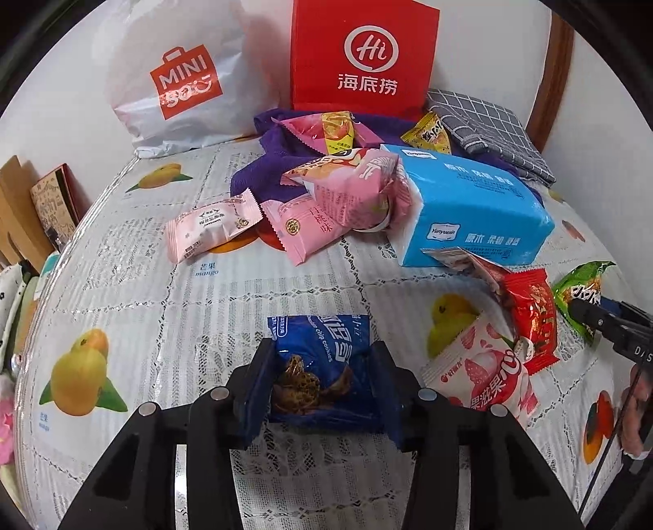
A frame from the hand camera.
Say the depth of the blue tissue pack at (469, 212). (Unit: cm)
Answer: 13.4
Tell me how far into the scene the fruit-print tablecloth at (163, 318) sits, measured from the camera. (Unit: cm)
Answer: 12.8
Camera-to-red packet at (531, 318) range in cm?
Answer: 11.1
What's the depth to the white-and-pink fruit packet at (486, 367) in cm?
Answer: 10.0
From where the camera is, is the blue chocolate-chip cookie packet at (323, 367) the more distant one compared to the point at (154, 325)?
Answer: no
